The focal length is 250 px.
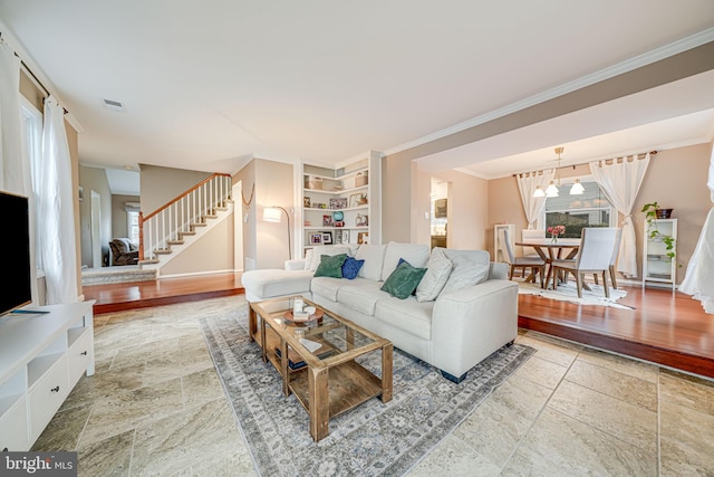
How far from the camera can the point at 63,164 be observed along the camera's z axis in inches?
103

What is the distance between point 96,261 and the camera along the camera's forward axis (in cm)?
632

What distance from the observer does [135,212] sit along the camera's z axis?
870 centimetres

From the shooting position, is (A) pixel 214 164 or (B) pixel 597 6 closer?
(B) pixel 597 6

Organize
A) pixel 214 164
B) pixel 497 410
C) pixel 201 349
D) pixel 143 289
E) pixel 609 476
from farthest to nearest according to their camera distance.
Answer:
pixel 214 164
pixel 143 289
pixel 201 349
pixel 497 410
pixel 609 476

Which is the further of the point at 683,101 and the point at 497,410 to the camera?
the point at 683,101

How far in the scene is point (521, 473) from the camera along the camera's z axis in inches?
44.2

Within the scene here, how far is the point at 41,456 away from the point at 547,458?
2269 mm

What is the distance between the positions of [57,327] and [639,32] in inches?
167

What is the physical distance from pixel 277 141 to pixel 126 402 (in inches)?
137

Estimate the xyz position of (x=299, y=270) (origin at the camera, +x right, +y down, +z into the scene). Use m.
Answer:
(-0.85, 0.48, 3.76)

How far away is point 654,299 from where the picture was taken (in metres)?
3.44

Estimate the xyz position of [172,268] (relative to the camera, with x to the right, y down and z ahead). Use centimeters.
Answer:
(-398, 65, 546)

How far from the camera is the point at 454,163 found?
13.9 feet

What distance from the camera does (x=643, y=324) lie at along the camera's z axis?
248cm

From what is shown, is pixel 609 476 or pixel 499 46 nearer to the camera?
pixel 609 476

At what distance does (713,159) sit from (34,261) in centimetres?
612

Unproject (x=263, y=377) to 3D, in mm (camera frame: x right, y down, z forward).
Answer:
(-676, 1004, 1841)

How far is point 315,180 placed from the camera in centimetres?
523

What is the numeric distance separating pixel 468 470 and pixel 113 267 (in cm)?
780

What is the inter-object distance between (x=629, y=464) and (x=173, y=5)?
137 inches

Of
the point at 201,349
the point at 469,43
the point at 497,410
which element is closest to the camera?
the point at 497,410

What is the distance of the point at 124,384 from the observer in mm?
1767
